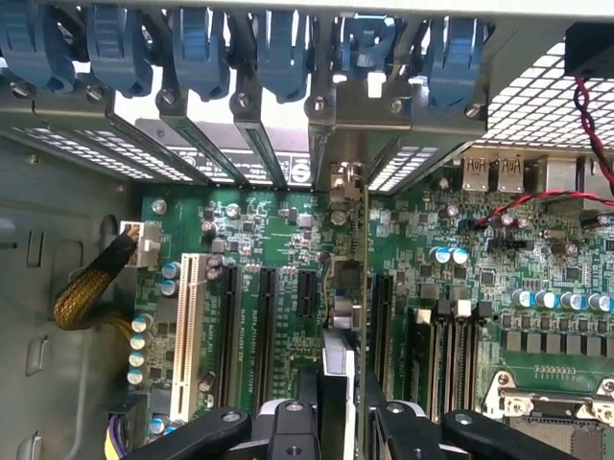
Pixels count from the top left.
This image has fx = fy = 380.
**Question:** Who's closer to the camera, the gpu located at (354, 249) or the blue latches located at (279, 49)?
**Answer:** The blue latches

**Question:** The green motherboard located at (241, 241) — depth, in inches? Round it. Say it as you would aloud.
**Answer:** Eight inches

**Question:** Distance between the gpu located at (354, 249) and the blue latches located at (279, 49) please
(Unit: inches) Round it. Say it as you would aloud.
**Answer:** Five inches

